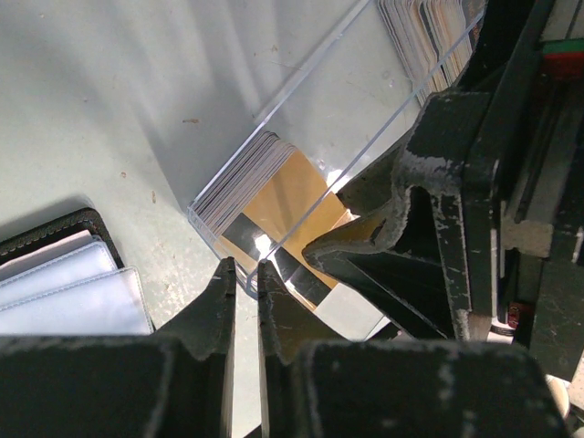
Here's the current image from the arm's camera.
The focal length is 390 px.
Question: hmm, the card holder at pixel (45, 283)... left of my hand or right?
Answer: Left

